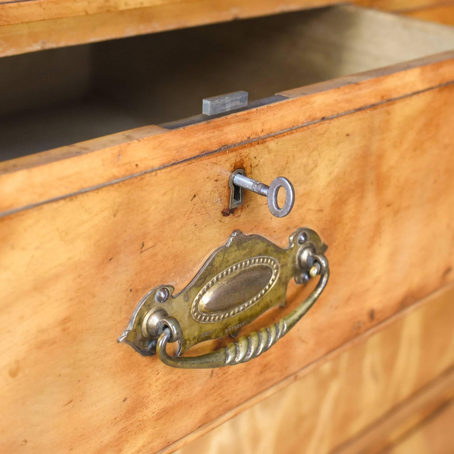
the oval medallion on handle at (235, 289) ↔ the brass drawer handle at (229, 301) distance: 0.006 metres.
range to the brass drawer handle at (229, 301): 0.437 metres.
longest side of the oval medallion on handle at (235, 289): 0.047 metres.
